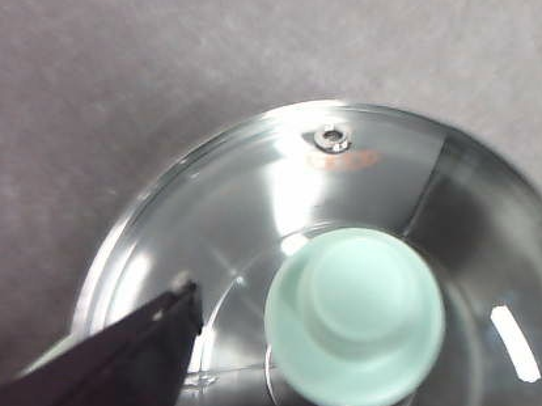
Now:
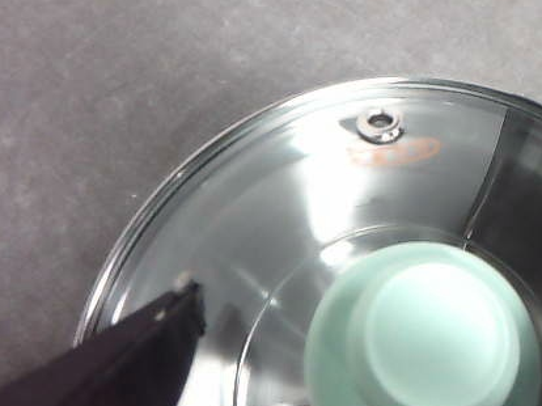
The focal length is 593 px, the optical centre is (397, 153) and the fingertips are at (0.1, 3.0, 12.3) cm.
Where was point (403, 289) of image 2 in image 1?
[340, 255]
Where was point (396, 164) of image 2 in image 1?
[344, 170]
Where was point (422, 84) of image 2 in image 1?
[368, 109]
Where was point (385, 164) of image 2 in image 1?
[336, 170]
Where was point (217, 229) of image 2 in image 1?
[196, 219]
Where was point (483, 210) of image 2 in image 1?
[420, 215]
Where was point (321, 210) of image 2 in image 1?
[282, 206]
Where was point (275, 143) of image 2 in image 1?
[247, 150]
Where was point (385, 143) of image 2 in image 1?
[336, 153]
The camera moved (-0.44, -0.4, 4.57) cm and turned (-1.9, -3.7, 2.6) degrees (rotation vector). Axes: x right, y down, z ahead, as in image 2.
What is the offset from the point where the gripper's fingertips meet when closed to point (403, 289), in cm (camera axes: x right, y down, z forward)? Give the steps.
Same point in image 1: (340, 255)
Lens distortion: small
Corrected for the turn = (340, 255) rotated by (1.9, 3.7, -2.6) degrees = (383, 236)
Disparity in y = 236 - 289 = -53 px
Pixels from centre = 236 - 153 = 83 px
Depth = (focal length * move down - pixels from centre * move ahead) / disparity = (593 * (-0.4) - 83 * 4.57) / (-53) = (-237.2 - 379.31) / (-53) = -616.51 / (-53) = 11.6 cm
Right of the camera = (x - centre x) * depth / focal length = (403 - 397) * 11.6 / 593 = 0.1 cm
Down from the camera = (y - centre y) * depth / focal length = (289 - 153) * 11.6 / 593 = 2.7 cm
Offset = (right, down, depth) - fingertips = (0.1, 2.7, 11.6) - (0.1, 3.0, 12.3) = (0.0, -0.3, -0.7) cm
Would closing now pinch that exact spot? yes
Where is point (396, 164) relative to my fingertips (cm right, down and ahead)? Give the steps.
Same point in image 1: (344, 170)
Lens distortion: small, but the parallax is too slight for a reliable depth
Depth ≈ 18.7 cm
Right of the camera = (x - centre x) * depth / focal length = (396 - 397) * 18.7 / 593 = 0.0 cm
Down from the camera = (y - centre y) * depth / focal length = (164 - 153) * 18.7 / 593 = 0.3 cm
Offset = (right, down, depth) - fingertips = (0.0, 0.3, 18.7) - (0.1, 3.0, 12.3) = (-0.1, -2.7, 6.4) cm
Would closing now pinch that exact spot? no
